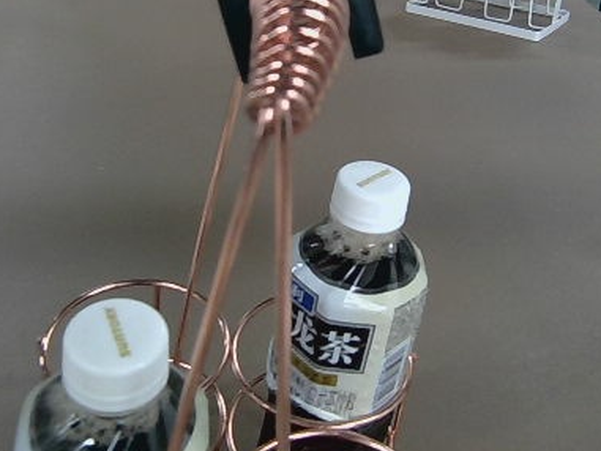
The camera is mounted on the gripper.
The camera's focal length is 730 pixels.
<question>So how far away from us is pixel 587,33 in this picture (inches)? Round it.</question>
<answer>43 in.</answer>
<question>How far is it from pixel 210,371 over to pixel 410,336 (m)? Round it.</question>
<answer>0.23 m.</answer>
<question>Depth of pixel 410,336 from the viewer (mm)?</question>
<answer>311 mm.</answer>
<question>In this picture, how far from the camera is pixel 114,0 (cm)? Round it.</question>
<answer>119 cm.</answer>
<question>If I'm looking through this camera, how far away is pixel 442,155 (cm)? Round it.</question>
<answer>77 cm.</answer>
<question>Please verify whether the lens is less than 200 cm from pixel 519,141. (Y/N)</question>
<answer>Y.</answer>
